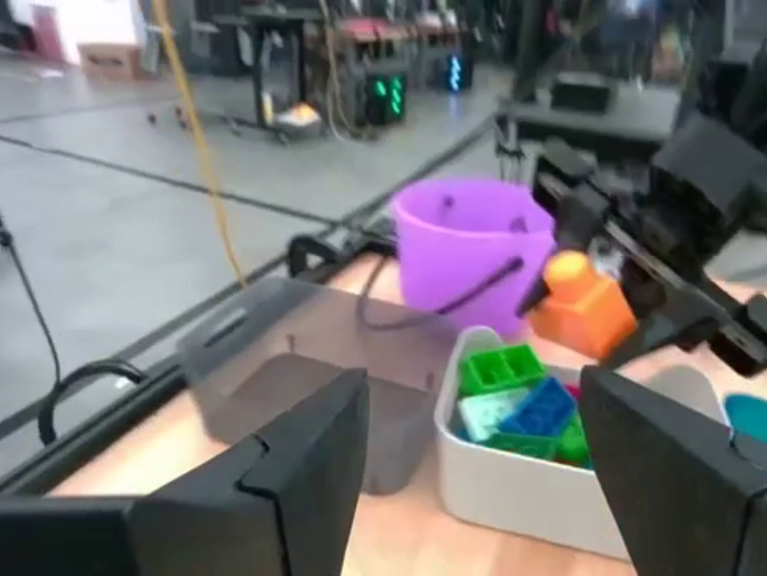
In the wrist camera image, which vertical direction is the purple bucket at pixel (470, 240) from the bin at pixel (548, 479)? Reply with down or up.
Up
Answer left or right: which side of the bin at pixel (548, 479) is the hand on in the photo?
Left
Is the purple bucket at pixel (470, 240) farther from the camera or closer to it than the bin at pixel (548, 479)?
Farther
